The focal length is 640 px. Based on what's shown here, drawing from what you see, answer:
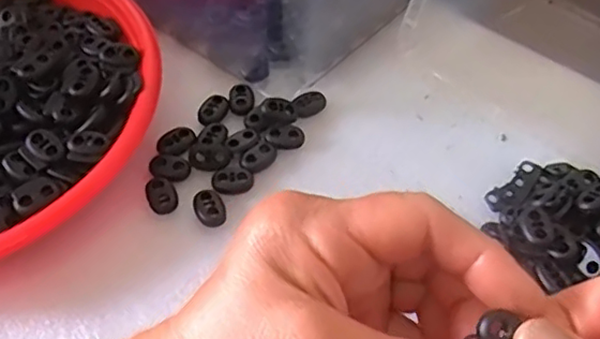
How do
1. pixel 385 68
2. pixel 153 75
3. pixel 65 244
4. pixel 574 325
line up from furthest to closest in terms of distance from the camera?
pixel 385 68
pixel 153 75
pixel 65 244
pixel 574 325

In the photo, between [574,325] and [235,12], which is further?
[235,12]

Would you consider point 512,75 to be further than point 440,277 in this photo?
Yes

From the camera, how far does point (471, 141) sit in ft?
1.188

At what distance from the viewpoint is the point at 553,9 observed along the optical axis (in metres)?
0.457

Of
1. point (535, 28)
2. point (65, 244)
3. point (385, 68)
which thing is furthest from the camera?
point (535, 28)

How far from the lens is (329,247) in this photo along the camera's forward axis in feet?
0.647

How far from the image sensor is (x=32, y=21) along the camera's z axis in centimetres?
37.2

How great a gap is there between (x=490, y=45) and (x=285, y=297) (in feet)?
0.945

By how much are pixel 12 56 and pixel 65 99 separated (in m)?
0.046

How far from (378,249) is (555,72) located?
26.2 centimetres

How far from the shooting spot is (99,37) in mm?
370

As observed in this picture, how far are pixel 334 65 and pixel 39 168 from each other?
0.176 metres

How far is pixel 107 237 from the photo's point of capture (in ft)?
1.028

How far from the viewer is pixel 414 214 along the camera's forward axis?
0.668ft

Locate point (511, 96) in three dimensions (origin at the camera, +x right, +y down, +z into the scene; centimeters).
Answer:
(12.8, -4.4, 38.4)

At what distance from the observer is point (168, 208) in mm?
321

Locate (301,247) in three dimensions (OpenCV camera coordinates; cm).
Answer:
(0.0, 2.4, 19.5)

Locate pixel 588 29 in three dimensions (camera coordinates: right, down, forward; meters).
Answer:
(0.207, -0.100, 0.456)

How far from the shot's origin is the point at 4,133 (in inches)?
12.77

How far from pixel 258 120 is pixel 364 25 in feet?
0.332

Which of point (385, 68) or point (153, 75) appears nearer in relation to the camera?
point (153, 75)

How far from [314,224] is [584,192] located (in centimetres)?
19.2
